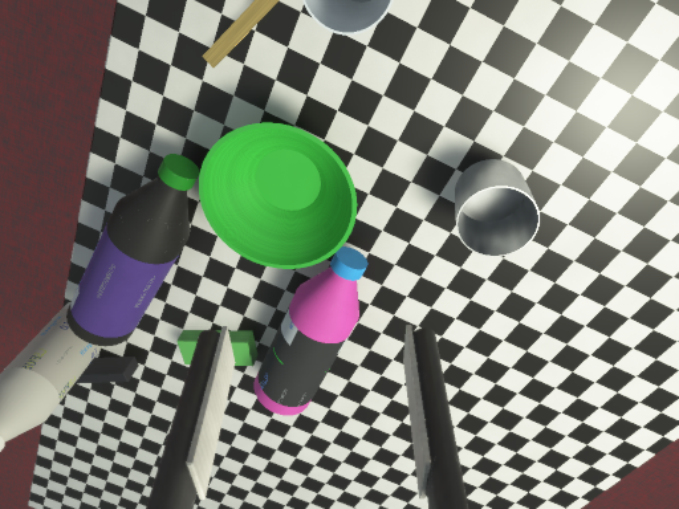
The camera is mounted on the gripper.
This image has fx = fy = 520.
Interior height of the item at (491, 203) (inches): 2
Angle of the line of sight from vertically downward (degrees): 33
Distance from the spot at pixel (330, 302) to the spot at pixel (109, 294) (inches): 8
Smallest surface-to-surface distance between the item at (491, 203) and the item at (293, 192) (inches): 3
